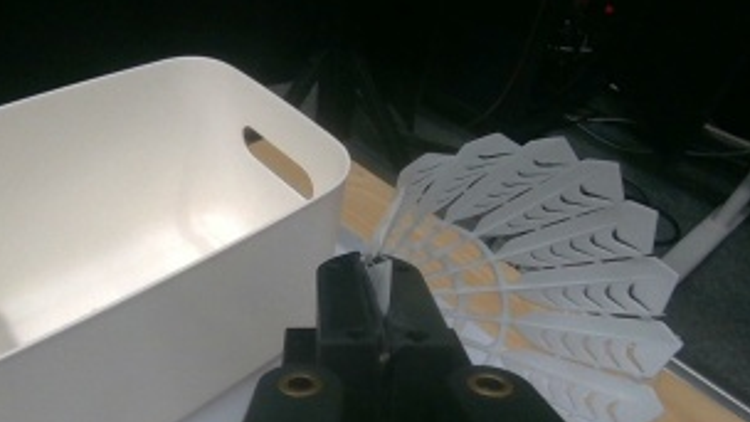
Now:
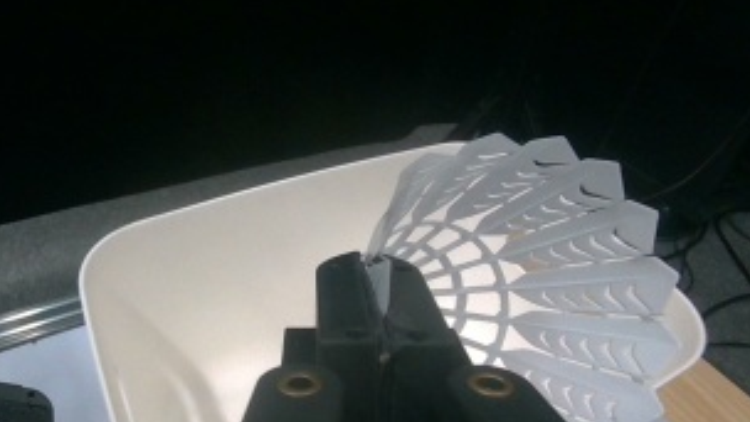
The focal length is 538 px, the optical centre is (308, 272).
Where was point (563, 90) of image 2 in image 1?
[381, 35]
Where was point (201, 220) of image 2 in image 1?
out of view
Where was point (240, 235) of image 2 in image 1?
out of view
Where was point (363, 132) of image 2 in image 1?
hidden
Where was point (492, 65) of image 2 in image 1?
[317, 20]
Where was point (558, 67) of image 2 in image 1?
[373, 15]
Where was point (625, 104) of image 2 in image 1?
[434, 42]
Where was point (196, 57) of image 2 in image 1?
[8, 40]
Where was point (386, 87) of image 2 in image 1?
[217, 52]
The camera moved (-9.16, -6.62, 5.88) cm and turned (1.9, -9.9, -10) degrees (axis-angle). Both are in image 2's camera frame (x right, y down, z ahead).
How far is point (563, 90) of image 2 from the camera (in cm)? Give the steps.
In image 1: (381, 35)
Lens distortion: small
Corrected for the turn = (381, 35) rotated by (-1.9, 9.9, 10) degrees = (517, 71)
Disparity in x = 517 - 563 = -46 px
Pixels from centre = 517 - 308 = 209 px
Depth = (focal length · move right - pixels from centre · move ahead) / disparity = (538 · (-9.16) - 209 · 5.88) / (-46) = (-4928.08 - 1228.92) / (-46) = -6157 / (-46) = 133.8 cm
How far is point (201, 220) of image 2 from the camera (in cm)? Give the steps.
In image 1: out of view, so can't triangulate
Estimated depth ≈ 28.5 cm
